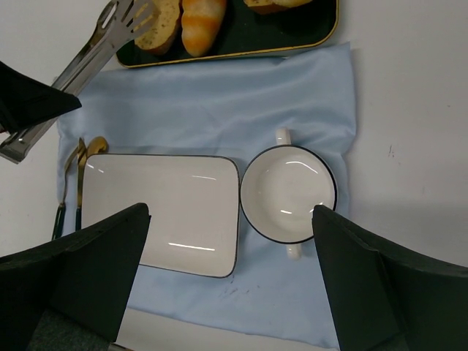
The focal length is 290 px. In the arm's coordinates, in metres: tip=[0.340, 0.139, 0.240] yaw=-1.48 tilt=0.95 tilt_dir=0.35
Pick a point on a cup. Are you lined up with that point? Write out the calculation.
Cup: at (287, 179)
Going straight down, the gripper lands at: (295, 195)
Offset right in the picture ≈ -0.009 m
Offset up in the picture ≈ 0.019 m
Picture right, in the arm's axes = (cos(yaw), sin(yaw)) = (cos(-1.48), sin(-1.48)) = (0.091, -0.996)
Picture up, in the arm's axes = (-sin(yaw), cos(yaw)) = (0.996, 0.091)
Move = offset right × picture right + offset up × picture up = -0.009 × (0.091, -0.996) + 0.019 × (0.996, 0.091) = (0.018, 0.011) m
Target = tip + move = (0.340, 0.139) + (0.018, 0.011) = (0.358, 0.150) m
Length of the move = √(0.018² + 0.011²) = 0.021 m
Lined up (within 0.02 m)? 0.021 ≥ 0.02, so no
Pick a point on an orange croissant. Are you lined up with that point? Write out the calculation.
Orange croissant: at (202, 17)
Going straight down, the gripper lands at: (295, 195)
Offset right in the picture ≈ -0.110 m
Offset up in the picture ≈ 0.223 m
Picture right, in the arm's axes = (cos(yaw), sin(yaw)) = (cos(-1.48), sin(-1.48)) = (0.091, -0.996)
Picture up, in the arm's axes = (-sin(yaw), cos(yaw)) = (0.996, 0.091)
Move = offset right × picture right + offset up × picture up = -0.110 × (0.091, -0.996) + 0.223 × (0.996, 0.091) = (0.212, 0.130) m
Target = tip + move = (0.340, 0.139) + (0.212, 0.130) = (0.552, 0.269) m
Length of the move = √(0.212² + 0.130²) = 0.249 m
Lined up (within 0.02 m)? 0.249 ≥ 0.02, so no
